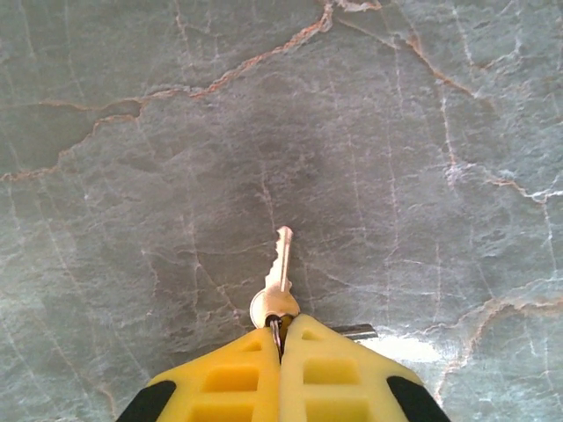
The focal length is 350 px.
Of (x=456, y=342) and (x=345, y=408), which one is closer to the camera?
(x=345, y=408)

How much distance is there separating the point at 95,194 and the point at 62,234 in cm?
1.4

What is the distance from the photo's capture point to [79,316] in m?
0.095

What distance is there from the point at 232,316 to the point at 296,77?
0.066 meters

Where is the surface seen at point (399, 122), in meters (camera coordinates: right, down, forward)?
(0.032, -0.023, 0.090)

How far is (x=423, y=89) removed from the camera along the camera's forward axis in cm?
8.9

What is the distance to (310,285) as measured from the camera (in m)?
0.096

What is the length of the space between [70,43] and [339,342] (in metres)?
0.097

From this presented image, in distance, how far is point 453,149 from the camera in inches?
3.60

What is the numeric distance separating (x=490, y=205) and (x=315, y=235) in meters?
0.049

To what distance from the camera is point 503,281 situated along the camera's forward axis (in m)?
0.097

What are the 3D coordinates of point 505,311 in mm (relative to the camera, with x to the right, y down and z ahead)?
(66, 29, 99)

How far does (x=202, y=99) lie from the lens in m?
0.088

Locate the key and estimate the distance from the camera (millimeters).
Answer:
[280, 281], 95 millimeters

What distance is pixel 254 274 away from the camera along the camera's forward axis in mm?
95

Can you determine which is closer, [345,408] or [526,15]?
[345,408]

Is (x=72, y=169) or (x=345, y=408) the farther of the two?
(x=72, y=169)

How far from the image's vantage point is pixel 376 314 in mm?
98
